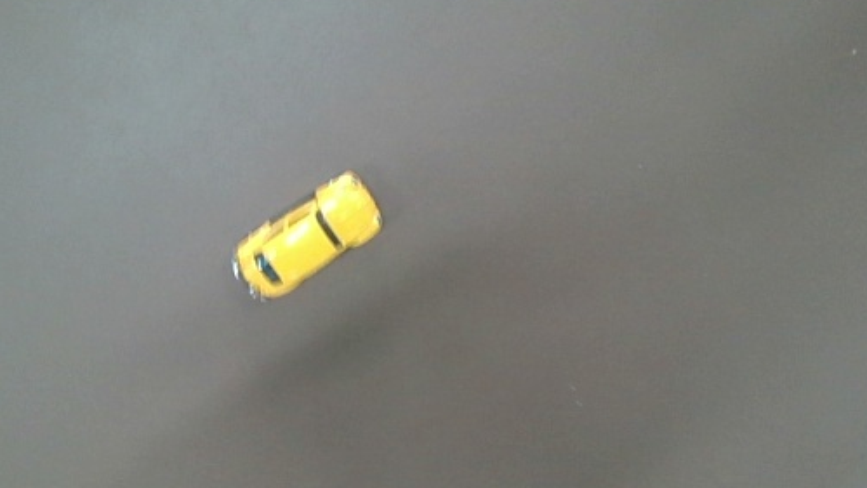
The longest side of the car located at column 339, row 219 is approximately 0.11m.
A gripper closing on the car located at column 339, row 219 needs an opening of about 0.05m.
